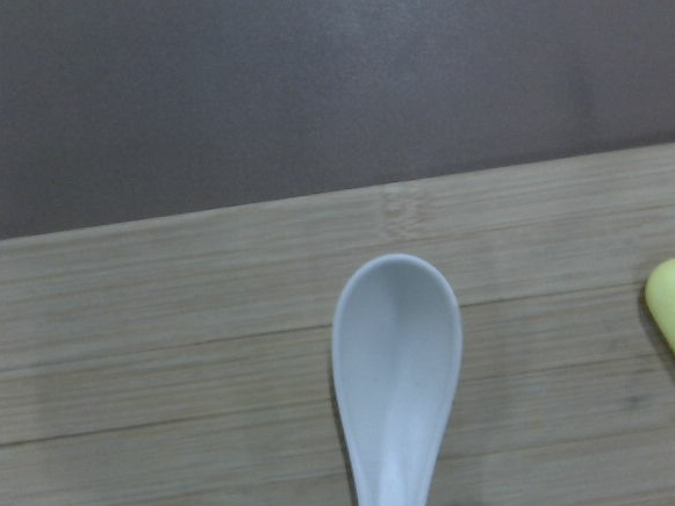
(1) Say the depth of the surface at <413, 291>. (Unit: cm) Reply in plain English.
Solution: The depth of the surface at <413, 291> is 16 centimeters.
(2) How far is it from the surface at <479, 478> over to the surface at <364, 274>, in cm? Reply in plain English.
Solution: The surface at <479, 478> and the surface at <364, 274> are 7 centimeters apart.
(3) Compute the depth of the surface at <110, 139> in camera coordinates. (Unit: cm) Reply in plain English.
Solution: The camera sees the surface at <110, 139> at a depth of 19 centimeters.
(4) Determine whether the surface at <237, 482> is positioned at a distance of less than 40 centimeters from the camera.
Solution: yep
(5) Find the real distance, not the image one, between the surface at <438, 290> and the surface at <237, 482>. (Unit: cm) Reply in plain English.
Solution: Going straight from the surface at <438, 290> to the surface at <237, 482> covers 8 centimeters.
